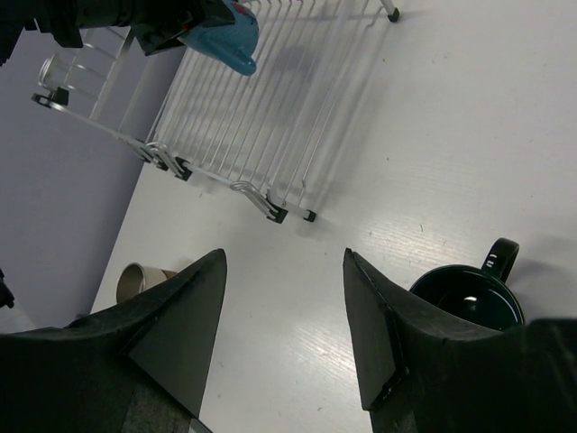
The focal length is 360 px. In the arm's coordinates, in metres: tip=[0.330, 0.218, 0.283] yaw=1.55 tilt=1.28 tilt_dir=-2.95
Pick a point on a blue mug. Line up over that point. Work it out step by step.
Blue mug: at (231, 44)
Spot straight below the gripper: (445, 306)
Error right in the image ≈ -0.193 m
Error up in the image ≈ 0.336 m
Image right, in the arm's axes = (cos(yaw), sin(yaw)) = (cos(1.55), sin(1.55)) = (0.021, 1.000)
Image up, in the arm's axes = (-sin(yaw), cos(yaw)) = (-1.000, 0.021)
Move = error right * image right + error up * image up = -0.193 * (0.021, 1.000) + 0.336 * (-1.000, 0.021) = (-0.340, -0.186) m
Goal = tip + move = (0.330, 0.218) + (-0.340, -0.186) = (-0.010, 0.032) m
Length of the move = sqrt((-0.340)^2 + (-0.186)^2) = 0.388 m
Lined up to begin with (within 0.02 m)? 0.388 >= 0.02, so no
